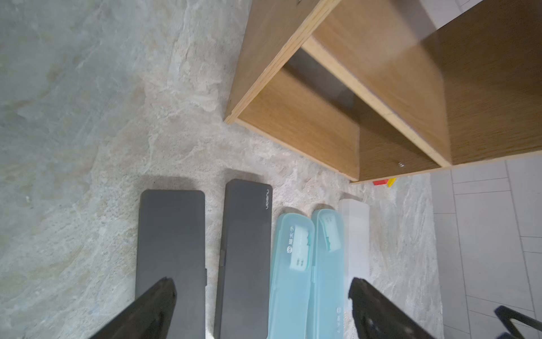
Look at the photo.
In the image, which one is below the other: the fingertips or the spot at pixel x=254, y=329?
the spot at pixel x=254, y=329
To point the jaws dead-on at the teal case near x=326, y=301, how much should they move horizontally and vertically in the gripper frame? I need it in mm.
107 mm to the right, 235 mm down
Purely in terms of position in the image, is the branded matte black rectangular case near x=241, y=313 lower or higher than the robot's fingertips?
lower
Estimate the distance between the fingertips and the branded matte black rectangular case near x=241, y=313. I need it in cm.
approximately 18.3 cm
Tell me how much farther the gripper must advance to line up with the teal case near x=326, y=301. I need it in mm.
approximately 136 mm
